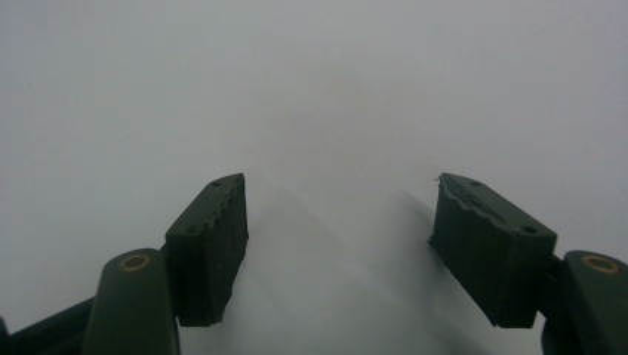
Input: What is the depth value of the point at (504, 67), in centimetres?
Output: 13.9
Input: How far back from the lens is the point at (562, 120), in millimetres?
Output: 126
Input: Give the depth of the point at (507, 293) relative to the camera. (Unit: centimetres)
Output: 6.3
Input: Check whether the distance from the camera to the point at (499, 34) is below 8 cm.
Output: no
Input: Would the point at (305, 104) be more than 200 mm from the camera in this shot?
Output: no
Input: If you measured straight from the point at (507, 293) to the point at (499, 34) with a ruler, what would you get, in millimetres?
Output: 133
